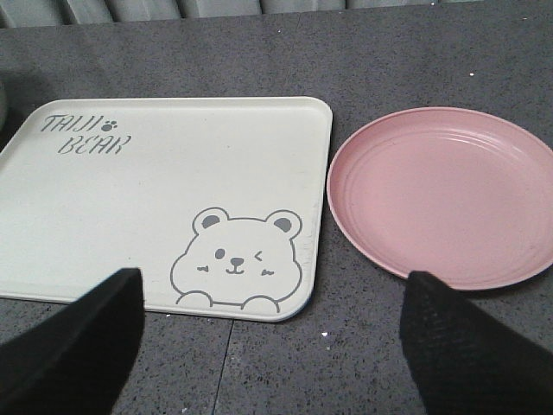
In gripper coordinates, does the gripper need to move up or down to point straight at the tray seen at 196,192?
Down
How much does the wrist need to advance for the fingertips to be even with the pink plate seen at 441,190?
Approximately 26.3 cm
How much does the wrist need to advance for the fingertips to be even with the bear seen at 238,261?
Approximately 22.6 cm
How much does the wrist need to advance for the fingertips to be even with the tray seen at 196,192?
Approximately 30.4 cm
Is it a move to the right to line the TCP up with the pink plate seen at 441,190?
Yes
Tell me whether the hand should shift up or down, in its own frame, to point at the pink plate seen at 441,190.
Down
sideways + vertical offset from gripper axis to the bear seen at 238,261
3.0 cm to the left, then 11.8 cm down
